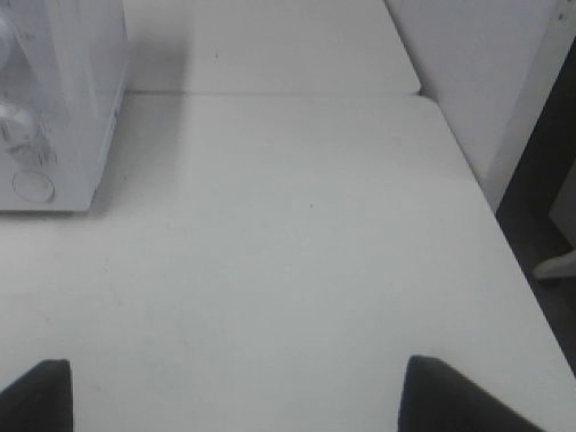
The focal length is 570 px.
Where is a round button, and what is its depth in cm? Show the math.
Location: (33, 187)
Opposite edges: (14, 186), (53, 186)
Apparent size = 53 − 14 = 39 px
True size ≈ 3.5 cm
Distance from the camera = focal length × true size / apparent size = 570 × 3.5 / 39 = 51.2 cm
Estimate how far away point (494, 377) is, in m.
0.436
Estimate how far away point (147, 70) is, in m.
0.772
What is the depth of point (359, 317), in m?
0.475
